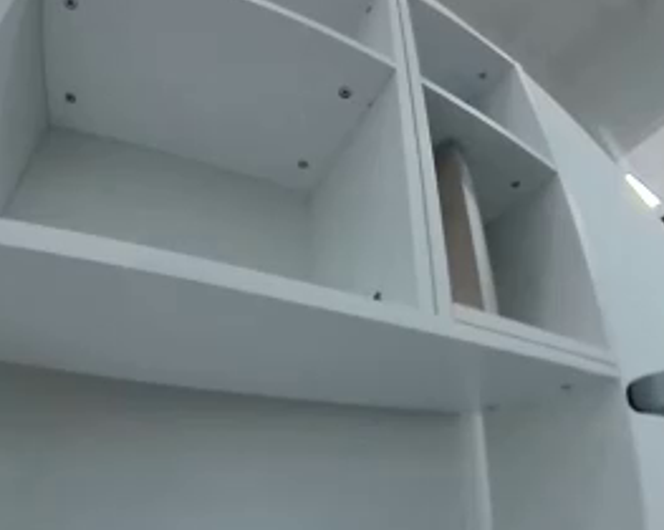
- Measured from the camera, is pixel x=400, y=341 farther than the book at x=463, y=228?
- No
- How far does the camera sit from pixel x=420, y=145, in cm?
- The camera is 37.5 cm from pixel x=420, y=145.
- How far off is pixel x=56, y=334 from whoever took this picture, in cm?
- Its depth is about 27.0 cm.
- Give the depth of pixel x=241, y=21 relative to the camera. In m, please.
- Around 0.396 m.
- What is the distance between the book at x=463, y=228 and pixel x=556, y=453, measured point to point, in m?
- I get 0.321 m.
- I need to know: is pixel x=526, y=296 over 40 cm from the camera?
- Yes
